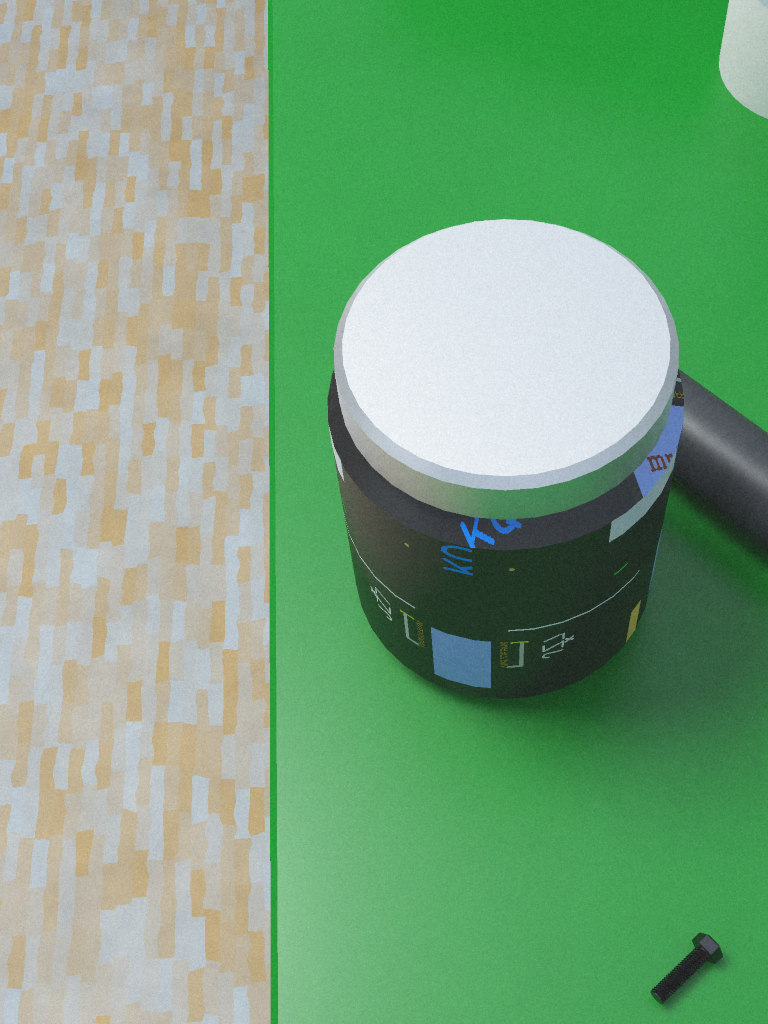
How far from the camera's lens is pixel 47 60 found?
1.73 meters

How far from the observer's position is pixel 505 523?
0.927 ft

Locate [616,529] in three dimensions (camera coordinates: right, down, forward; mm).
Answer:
(49, 4, 290)

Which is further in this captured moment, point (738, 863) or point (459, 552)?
point (738, 863)

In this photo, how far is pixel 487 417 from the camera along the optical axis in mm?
277

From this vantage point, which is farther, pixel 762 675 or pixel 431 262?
pixel 762 675

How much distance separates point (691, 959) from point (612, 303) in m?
0.15

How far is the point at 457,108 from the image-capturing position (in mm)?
470

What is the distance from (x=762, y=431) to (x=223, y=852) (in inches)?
35.43

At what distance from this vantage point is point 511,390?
0.921 feet

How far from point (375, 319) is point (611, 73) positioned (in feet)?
0.74

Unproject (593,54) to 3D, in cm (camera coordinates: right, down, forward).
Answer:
(7.3, -15.9, 47.9)

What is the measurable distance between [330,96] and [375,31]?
3.6 centimetres

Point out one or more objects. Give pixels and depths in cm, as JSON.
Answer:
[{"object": "jar", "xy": [505, 452], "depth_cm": 27.3}]

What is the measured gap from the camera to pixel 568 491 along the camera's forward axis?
0.27 m

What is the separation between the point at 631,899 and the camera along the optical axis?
0.32 metres

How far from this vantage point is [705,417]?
364mm

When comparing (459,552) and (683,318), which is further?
(683,318)
